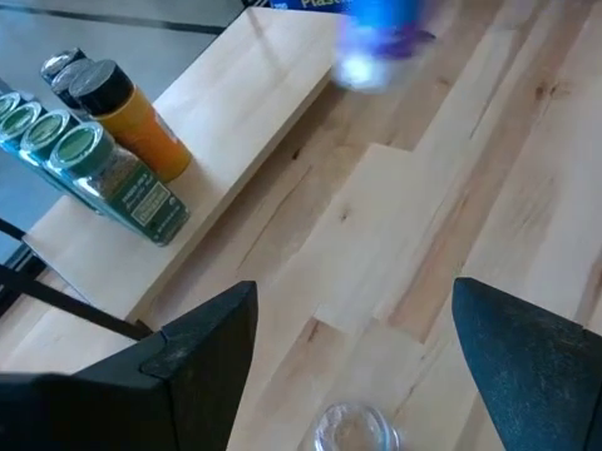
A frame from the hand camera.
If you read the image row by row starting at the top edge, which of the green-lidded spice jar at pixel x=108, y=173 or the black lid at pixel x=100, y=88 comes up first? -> The black lid
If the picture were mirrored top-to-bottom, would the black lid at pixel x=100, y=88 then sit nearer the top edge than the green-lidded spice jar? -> No
